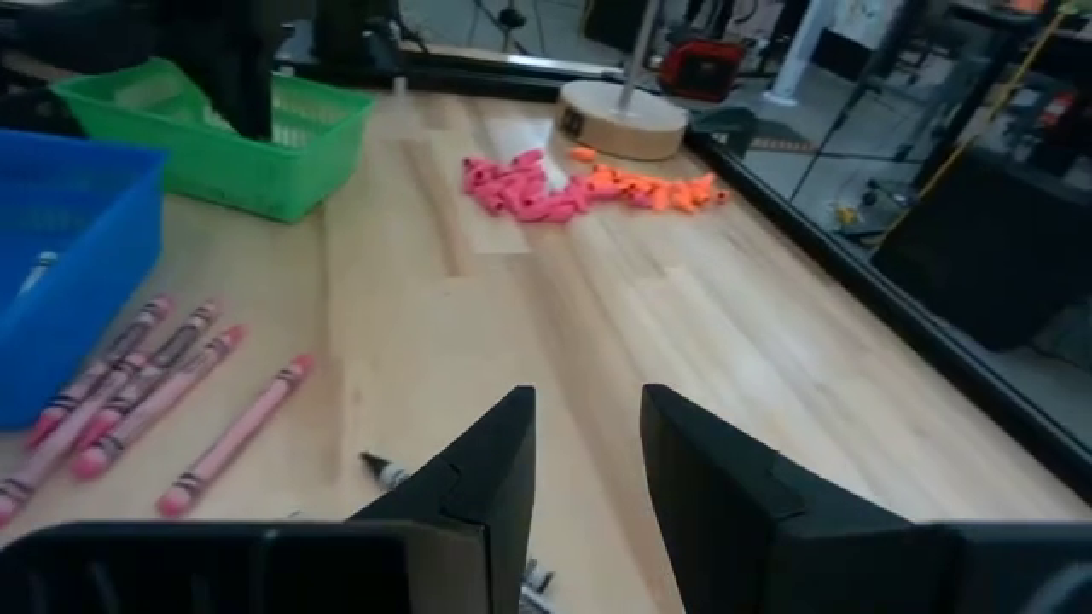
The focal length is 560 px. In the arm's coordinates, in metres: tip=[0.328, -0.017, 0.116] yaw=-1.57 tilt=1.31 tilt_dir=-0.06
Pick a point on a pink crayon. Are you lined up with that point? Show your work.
Pink crayon: pixel (188, 488)
Going straight down, the gripper lands: below the image
Gap right in the image ≈ -0.121 m
Gap up in the image ≈ 0.049 m
Image right, in the arm's axes = (cos(yaw), sin(yaw)) = (cos(-1.57), sin(-1.57)) = (0.001, -1.000)
Image up, in the arm's axes = (-sin(yaw), cos(yaw)) = (1.000, 0.001)
Move = gap right × image right + gap up × image up = -0.121 × (0.001, -1.000) + 0.049 × (1.000, 0.001) = (0.049, 0.121) m
New position = tip + move = (0.328, -0.017) + (0.049, 0.121) = (0.377, 0.104) m
Distance to move = √(0.049² + 0.121²) = 0.131 m
Lined up (within 0.02 m)? 0.131 ≥ 0.02, so no
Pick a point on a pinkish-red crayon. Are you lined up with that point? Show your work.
Pinkish-red crayon: pixel (176, 347)
Going straight down, the gripper lands: below the image
Gap right in the image ≈ -0.159 m
Gap up in the image ≈ 0.118 m
Image right, in the arm's axes = (cos(yaw), sin(yaw)) = (cos(-1.57), sin(-1.57)) = (0.001, -1.000)
Image up, in the arm's axes = (-sin(yaw), cos(yaw)) = (1.000, 0.001)
Move = gap right × image right + gap up × image up = -0.159 × (0.001, -1.000) + 0.118 × (1.000, 0.001) = (0.118, 0.159) m
New position = tip + move = (0.328, -0.017) + (0.118, 0.159) = (0.446, 0.142) m
Distance to move = √(0.118² + 0.159²) = 0.198 m
Lined up (within 0.02 m)? 0.198 ≥ 0.02, so no
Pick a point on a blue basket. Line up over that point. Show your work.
Blue basket: pixel (81, 195)
Going straight down, the gripper lands: below the image
Gap right in the image ≈ -0.238 m
Gap up in the image ≈ 0.190 m
Image right, in the arm's axes = (cos(yaw), sin(yaw)) = (cos(-1.57), sin(-1.57)) = (0.001, -1.000)
Image up, in the arm's axes = (-sin(yaw), cos(yaw)) = (1.000, 0.001)
Move = gap right × image right + gap up × image up = -0.238 × (0.001, -1.000) + 0.190 × (1.000, 0.001) = (0.190, 0.238) m
New position = tip + move = (0.328, -0.017) + (0.190, 0.238) = (0.518, 0.221) m
Distance to move = √(0.190² + 0.238²) = 0.305 m
Already lined up (within 0.02 m)? 0.305 ≥ 0.02, so no
